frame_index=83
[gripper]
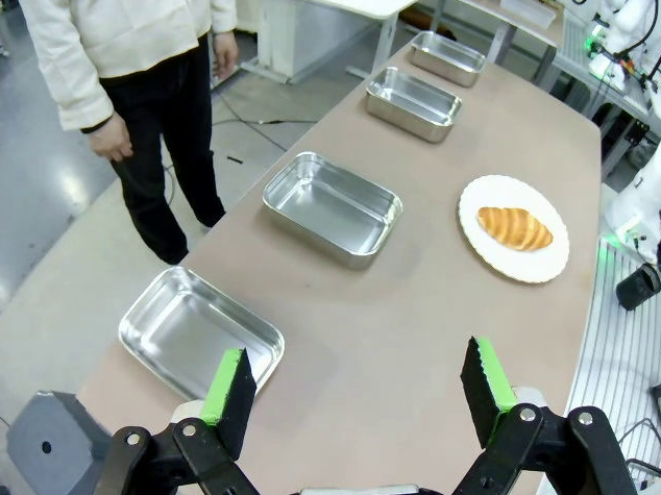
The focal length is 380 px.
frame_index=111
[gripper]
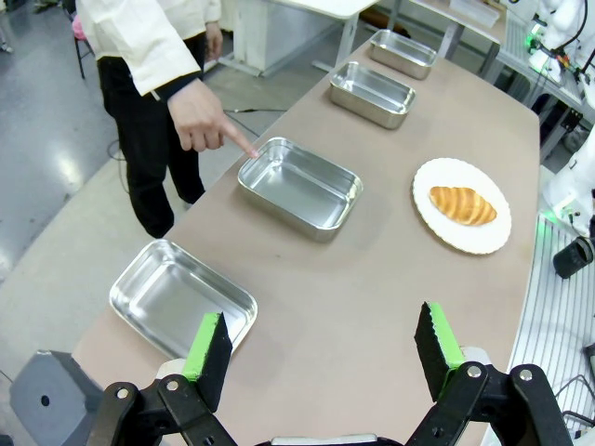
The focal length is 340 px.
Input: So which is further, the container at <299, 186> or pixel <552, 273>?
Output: pixel <552, 273>
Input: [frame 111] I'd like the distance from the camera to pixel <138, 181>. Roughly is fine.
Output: around 42 inches
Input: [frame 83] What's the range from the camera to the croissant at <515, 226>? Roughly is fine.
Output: around 22 inches
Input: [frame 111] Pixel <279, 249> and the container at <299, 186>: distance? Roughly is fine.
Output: around 5 inches
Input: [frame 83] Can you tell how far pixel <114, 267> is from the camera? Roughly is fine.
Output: around 57 inches
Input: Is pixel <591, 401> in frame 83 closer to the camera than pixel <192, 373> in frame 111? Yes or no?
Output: no
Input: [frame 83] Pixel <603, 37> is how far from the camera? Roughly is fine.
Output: around 53 inches
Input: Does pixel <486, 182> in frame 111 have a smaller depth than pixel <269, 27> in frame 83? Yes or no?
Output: yes
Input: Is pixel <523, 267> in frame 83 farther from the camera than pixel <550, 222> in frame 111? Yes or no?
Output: no
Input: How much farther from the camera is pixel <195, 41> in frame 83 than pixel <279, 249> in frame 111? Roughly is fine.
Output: 8 inches
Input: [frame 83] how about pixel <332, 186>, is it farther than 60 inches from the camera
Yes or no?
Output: no
